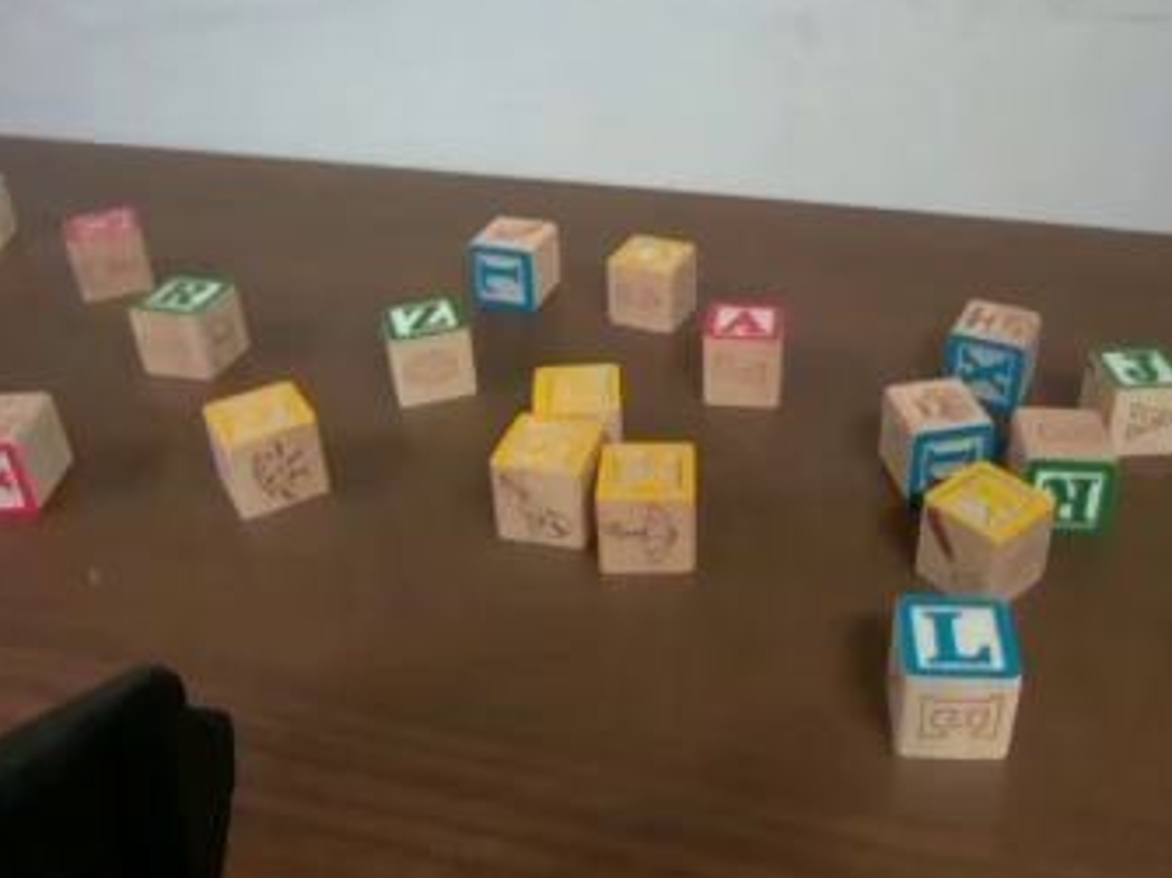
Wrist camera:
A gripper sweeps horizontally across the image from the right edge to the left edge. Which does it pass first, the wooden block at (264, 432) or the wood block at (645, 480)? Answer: The wood block.
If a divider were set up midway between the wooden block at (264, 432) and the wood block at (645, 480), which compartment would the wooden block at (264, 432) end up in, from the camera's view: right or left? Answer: Left.
